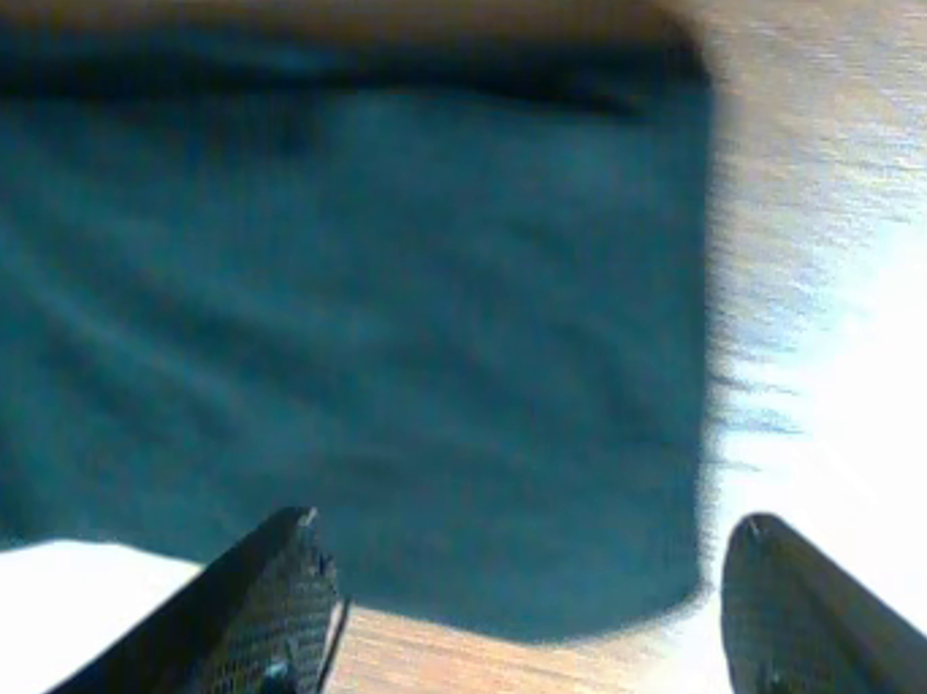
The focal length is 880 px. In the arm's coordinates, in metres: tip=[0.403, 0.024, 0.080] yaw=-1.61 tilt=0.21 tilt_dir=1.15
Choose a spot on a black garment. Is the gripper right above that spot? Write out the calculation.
Black garment: at (147, 286)
Where the gripper would land: (609, 260)
Offset right in the image ≈ -0.100 m
Offset up in the image ≈ -0.012 m
Image right, in the arm's axes = (cos(yaw), sin(yaw)) = (cos(-1.61), sin(-1.61)) = (-0.039, -0.999)
Image up, in the arm's axes = (-sin(yaw), cos(yaw)) = (0.999, -0.039)
Move = offset right × image right + offset up × image up = -0.100 × (-0.039, -0.999) + (-0.012) × (0.999, -0.039) = (-0.008, 0.100) m
New position = tip + move = (0.403, 0.024) + (-0.008, 0.100) = (0.395, 0.124) m
Distance to move = √((-0.008)² + 0.100²) = 0.100 m
Lined up (within 0.02 m)? 0.100 ≥ 0.02, so no
